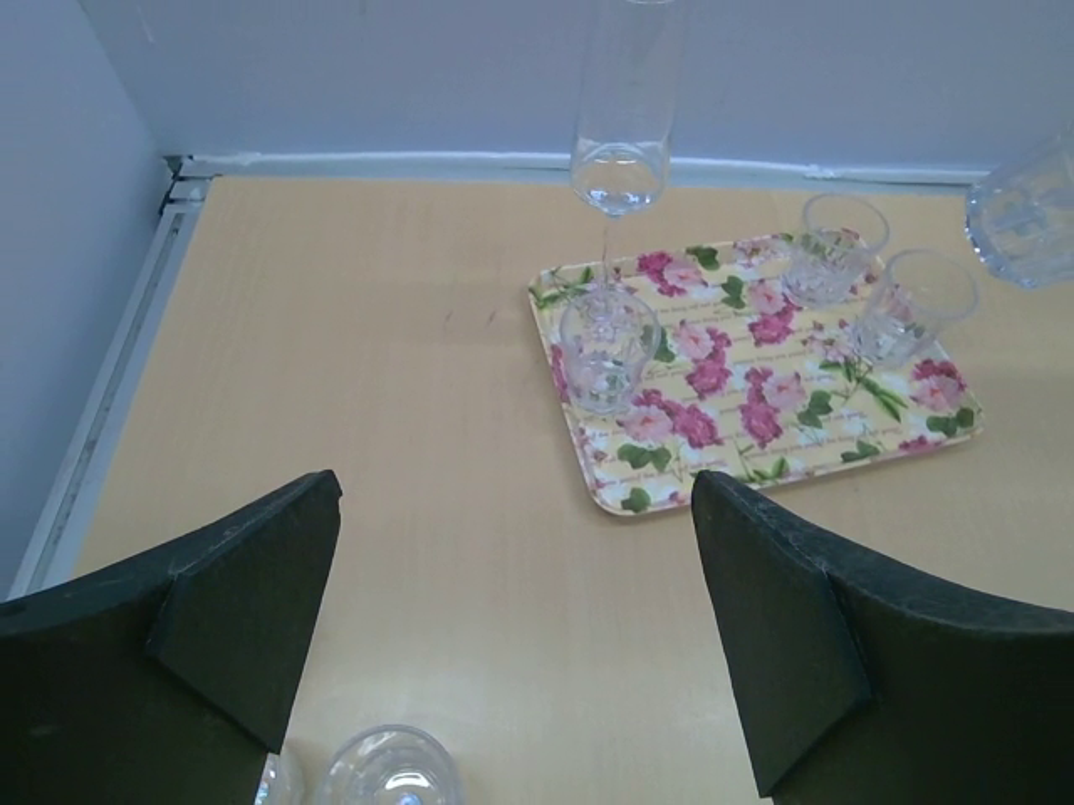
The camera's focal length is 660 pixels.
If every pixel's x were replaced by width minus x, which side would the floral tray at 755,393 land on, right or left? left
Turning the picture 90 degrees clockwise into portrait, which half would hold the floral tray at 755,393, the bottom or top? bottom
